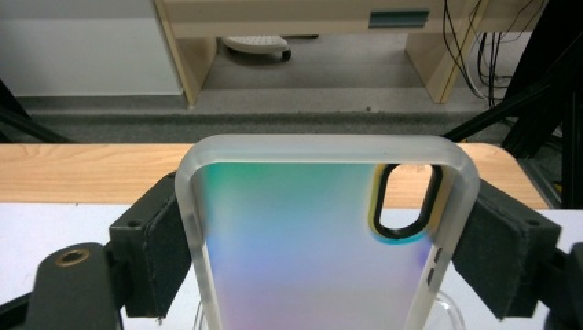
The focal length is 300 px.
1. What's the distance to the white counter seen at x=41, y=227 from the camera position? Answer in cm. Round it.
Depth: 23 centimetres.
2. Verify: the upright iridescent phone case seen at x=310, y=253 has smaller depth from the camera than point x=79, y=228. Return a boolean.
True
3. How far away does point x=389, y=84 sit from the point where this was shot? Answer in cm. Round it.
Depth: 153 centimetres.
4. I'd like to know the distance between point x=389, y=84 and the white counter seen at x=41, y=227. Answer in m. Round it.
Just about 1.54 metres.
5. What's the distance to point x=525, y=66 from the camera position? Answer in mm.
Depth: 1022 millimetres.
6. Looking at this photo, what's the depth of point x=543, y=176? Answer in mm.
I'd say 1067 millimetres.
